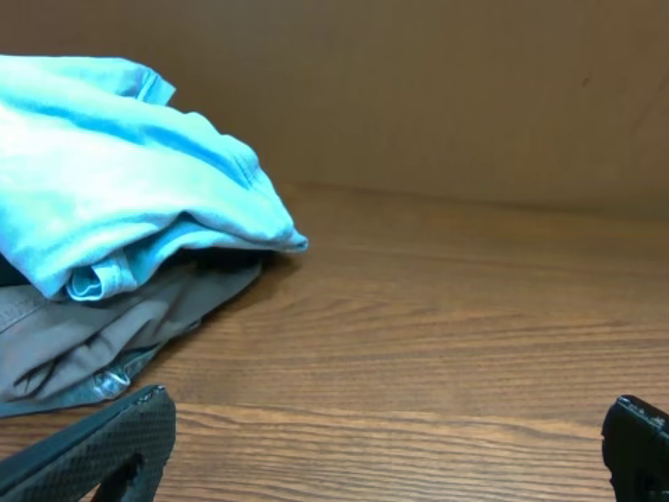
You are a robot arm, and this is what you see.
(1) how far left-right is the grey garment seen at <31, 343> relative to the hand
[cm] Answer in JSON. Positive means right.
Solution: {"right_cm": -18.5}
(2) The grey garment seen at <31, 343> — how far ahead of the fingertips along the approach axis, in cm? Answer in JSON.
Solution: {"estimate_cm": 11.4}
